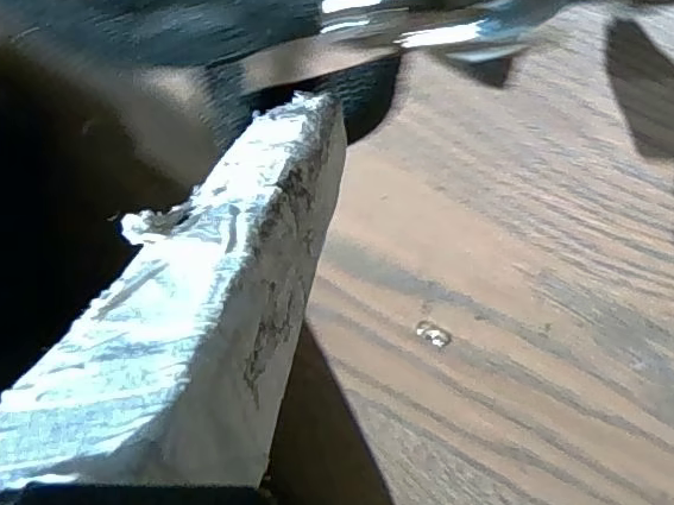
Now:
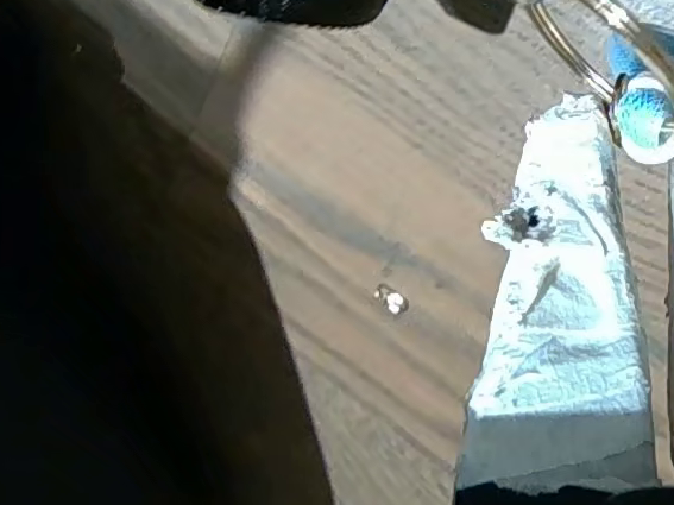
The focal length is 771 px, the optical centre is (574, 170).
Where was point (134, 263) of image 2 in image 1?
hidden
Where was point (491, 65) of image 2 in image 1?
[505, 107]
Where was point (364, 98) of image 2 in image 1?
[381, 147]
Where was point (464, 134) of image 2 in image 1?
[486, 174]
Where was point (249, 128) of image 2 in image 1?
hidden
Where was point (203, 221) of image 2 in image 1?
hidden
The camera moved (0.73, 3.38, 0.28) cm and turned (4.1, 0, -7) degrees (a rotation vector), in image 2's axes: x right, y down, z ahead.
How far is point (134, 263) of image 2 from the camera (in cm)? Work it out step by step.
In image 1: hidden, so can't triangulate
Estimated depth ~ 38.4 cm
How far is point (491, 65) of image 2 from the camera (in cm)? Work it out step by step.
In image 1: (505, 107)
Lens distortion: small
Without the rotation = (505, 107) rotated by (-4.1, 0, 7) degrees = (510, 154)
Parallax in y = 154 - 65 = 89 px
Pixels from centre = 154 - 170 = -16 px
Depth = (focal length * move down - pixels from centre * move ahead) / parallax = (771 * 3.38 - (-16) * 0.28) / 89 = (2605.98 - (-4.48)) / 89 = 2610.46 / 89 = 29.3 cm
